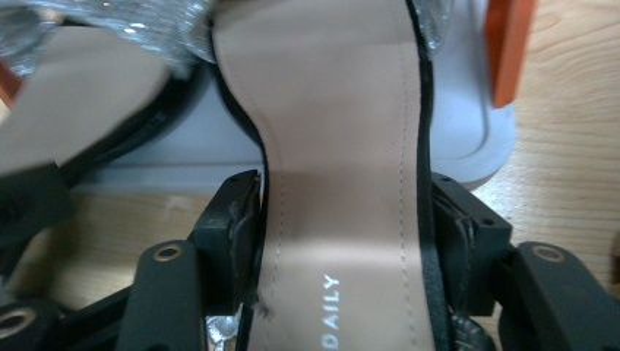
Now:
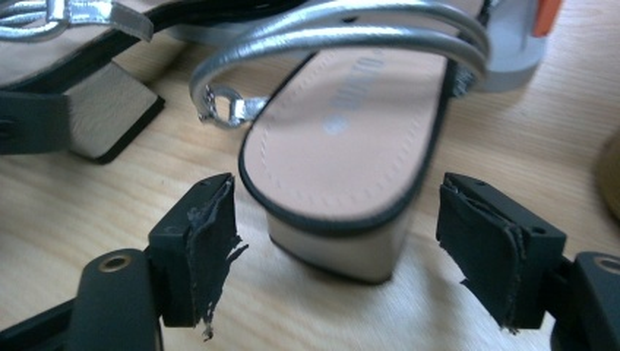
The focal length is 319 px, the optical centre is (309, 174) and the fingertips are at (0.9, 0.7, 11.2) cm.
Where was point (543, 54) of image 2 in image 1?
[513, 138]
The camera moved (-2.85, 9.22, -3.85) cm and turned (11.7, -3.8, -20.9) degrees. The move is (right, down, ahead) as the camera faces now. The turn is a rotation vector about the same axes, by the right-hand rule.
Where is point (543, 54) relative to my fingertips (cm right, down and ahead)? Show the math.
Match in image 1: (513, 138)
Lens distortion: small
With the camera's turn undone = (513, 138) rotated by (-11.7, 3.8, 20.9) degrees = (536, 286)
Shift in y = 286 - 54 = 232 px
Pixels from centre = 286 - 174 = 112 px
Depth = (focal length * move down - pixels from centre * move ahead) / shift = (319 * 9.22 - 112 * (-3.85)) / 232 = (2941.18 - (-431.2)) / 232 = 3372.38 / 232 = 14.5 cm
Right of the camera ≈ 10.8 cm
Down from the camera ≈ -5.5 cm
Offset = (right, down, depth) - fingertips = (10.8, -5.5, 14.5) - (0.9, 0.7, 11.2) = (9.9, -6.2, 3.3) cm
Between the fingers? no
